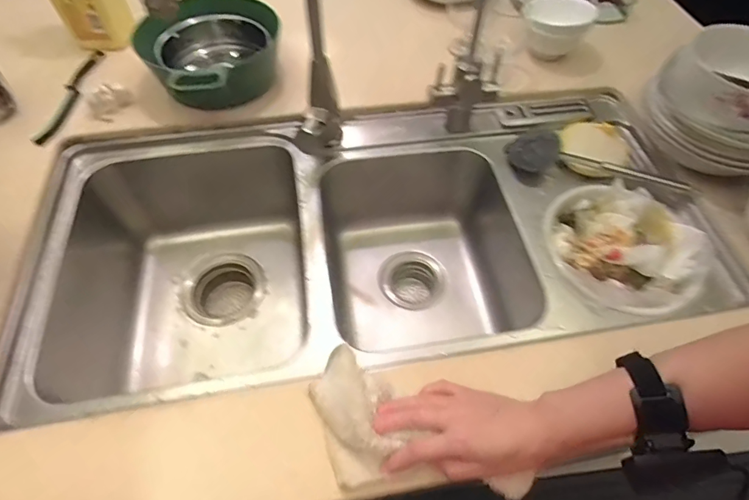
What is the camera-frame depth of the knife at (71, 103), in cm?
71.4
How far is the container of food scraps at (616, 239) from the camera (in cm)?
62.6
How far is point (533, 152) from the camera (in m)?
0.686
